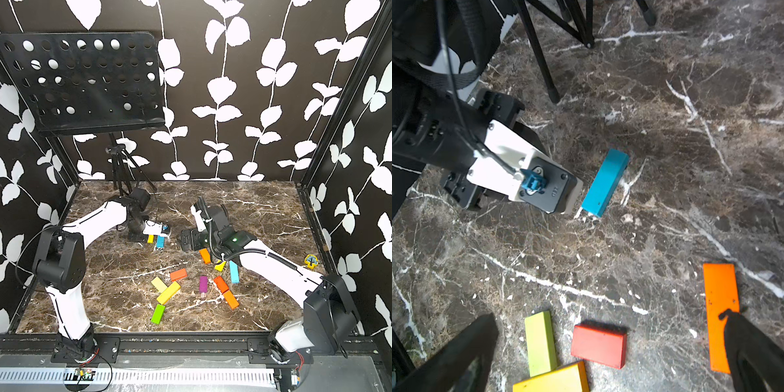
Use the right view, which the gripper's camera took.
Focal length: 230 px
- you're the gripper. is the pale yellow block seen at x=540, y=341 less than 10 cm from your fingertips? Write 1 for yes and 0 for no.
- 0
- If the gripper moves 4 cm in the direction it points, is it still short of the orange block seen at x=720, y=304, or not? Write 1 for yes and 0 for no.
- 1
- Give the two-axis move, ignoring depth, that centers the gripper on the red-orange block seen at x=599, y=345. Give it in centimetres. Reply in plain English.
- The move is 0.8 cm left and 15.8 cm down.
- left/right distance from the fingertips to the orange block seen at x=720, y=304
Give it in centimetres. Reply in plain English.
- Approximately 11.0 cm right.
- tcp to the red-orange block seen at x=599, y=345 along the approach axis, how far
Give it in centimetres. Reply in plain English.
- 9.1 cm along the approach axis.
